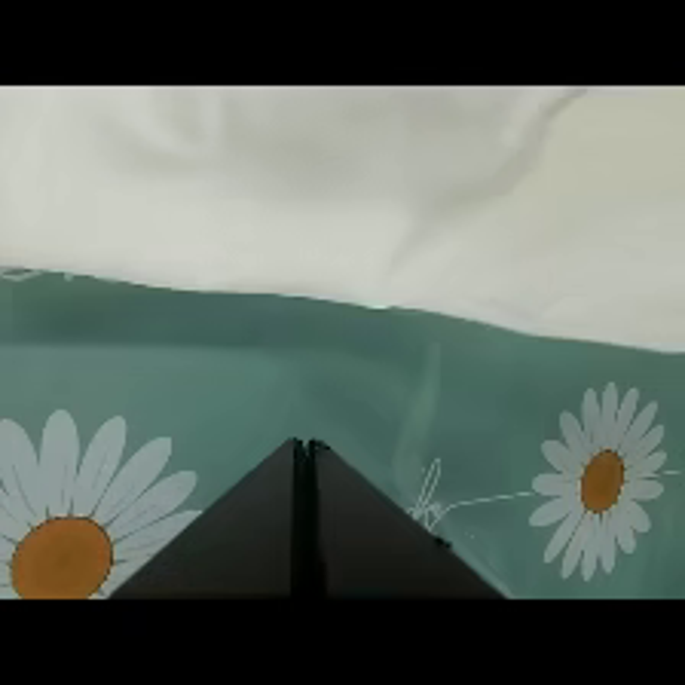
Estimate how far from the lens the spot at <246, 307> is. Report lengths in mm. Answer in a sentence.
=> The distance between the lens and the spot at <246, 307> is 308 millimeters.
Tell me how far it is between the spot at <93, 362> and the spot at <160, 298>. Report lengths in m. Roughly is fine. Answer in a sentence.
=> The spot at <93, 362> and the spot at <160, 298> sit about 0.04 meters from each other.
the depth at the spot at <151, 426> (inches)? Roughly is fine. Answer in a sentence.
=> From where the picture was taken, the spot at <151, 426> is about 12 inches away.
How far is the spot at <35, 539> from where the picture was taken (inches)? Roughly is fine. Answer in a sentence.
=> The camera sees the spot at <35, 539> at a depth of 11 inches.
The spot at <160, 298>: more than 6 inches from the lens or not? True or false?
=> true
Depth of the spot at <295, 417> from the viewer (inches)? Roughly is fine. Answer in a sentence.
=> In this image, the depth of the spot at <295, 417> is roughly 13 inches.
